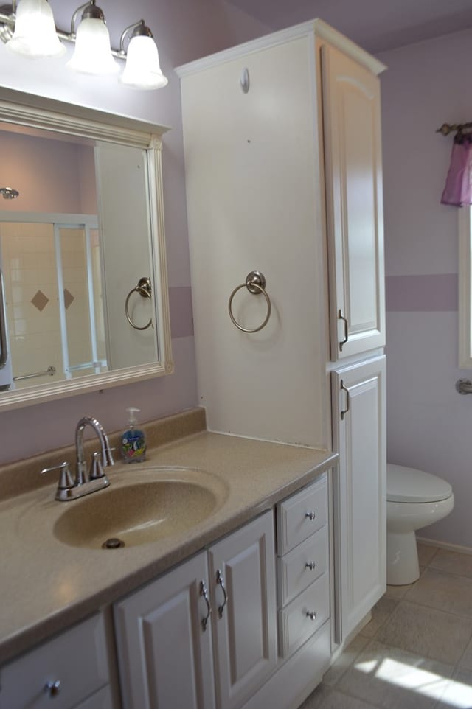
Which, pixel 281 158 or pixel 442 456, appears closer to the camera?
pixel 281 158

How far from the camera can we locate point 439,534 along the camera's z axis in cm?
283

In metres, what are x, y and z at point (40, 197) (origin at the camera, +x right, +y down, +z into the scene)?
(-0.50, -0.40, 1.48)

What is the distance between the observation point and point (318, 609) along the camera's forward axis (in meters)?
1.80

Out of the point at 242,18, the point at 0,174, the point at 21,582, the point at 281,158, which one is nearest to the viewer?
the point at 21,582

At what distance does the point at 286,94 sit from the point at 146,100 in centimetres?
44

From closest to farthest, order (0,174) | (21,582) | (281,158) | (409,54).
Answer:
(21,582)
(0,174)
(281,158)
(409,54)

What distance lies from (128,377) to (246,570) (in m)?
0.68

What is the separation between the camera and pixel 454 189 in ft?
8.20

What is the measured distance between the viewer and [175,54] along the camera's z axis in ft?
6.31

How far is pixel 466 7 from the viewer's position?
2.26 metres

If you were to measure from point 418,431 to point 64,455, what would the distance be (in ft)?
6.10

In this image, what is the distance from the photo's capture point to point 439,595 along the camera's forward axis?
2.42 metres

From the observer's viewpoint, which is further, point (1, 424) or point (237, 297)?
point (237, 297)

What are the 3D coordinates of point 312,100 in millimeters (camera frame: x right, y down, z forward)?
(221, -734, 1676)

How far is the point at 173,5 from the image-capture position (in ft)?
6.25

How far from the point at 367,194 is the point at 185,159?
628mm

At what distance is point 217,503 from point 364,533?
33.5 inches

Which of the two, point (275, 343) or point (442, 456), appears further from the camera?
point (442, 456)

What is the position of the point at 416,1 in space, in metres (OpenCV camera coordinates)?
(0.68, -1.33, 2.19)

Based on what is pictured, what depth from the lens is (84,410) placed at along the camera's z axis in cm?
168

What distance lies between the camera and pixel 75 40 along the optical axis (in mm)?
1545

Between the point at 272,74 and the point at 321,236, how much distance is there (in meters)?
0.51
